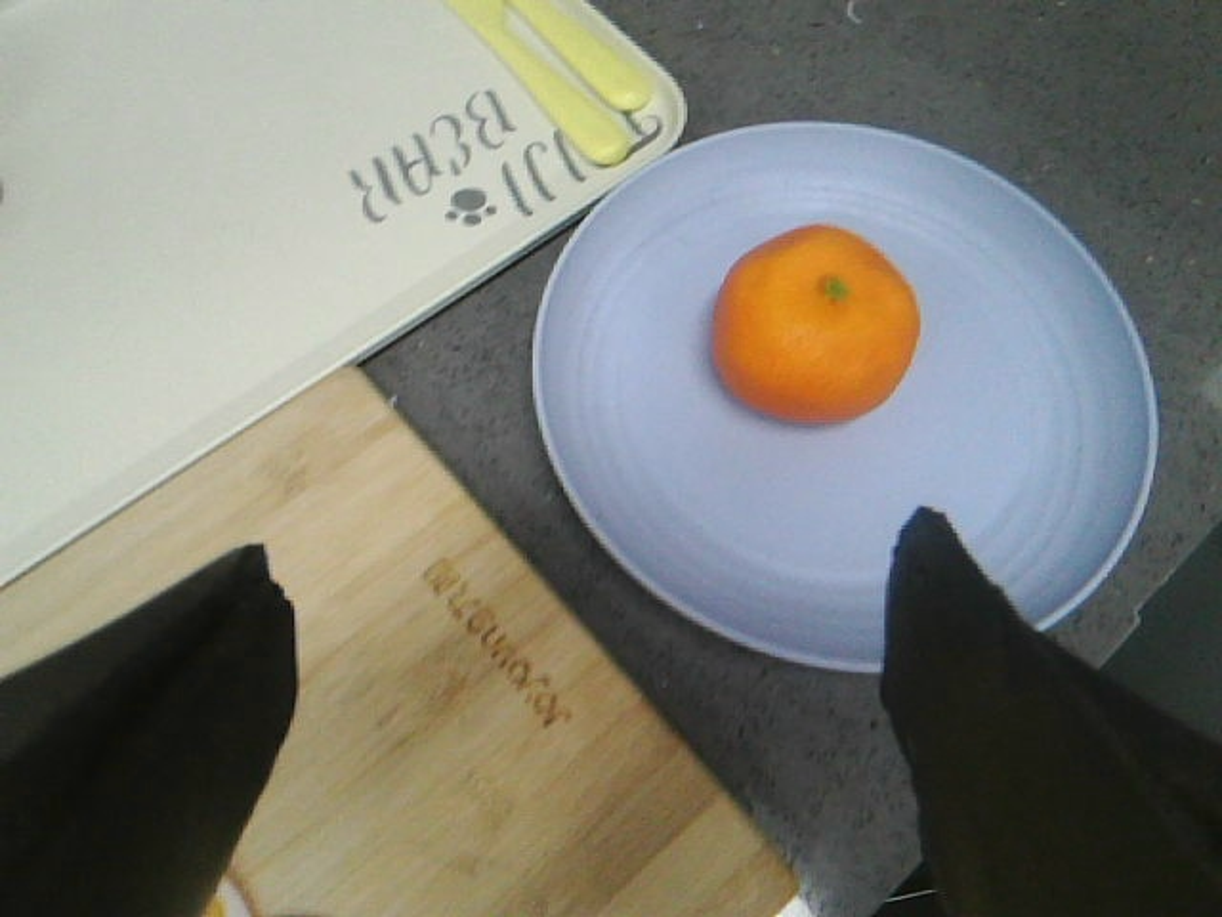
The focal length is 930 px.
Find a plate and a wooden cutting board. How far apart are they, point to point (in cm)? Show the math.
Plate: at (757, 524), depth ≈ 33.8 cm
Wooden cutting board: at (472, 765), depth ≈ 29.4 cm
Offset in the image plane ≈ 11.9 cm
Depth offset = 33.8 - 29.4 = 4.4 cm
Straight-line distance = sqrt(offset in the image plane^2 + depth offset^2) = sqrt(11.9^2 + 4.4^2) = 12.7 cm
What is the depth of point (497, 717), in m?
0.300
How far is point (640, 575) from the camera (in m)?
0.304
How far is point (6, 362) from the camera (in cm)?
36.2
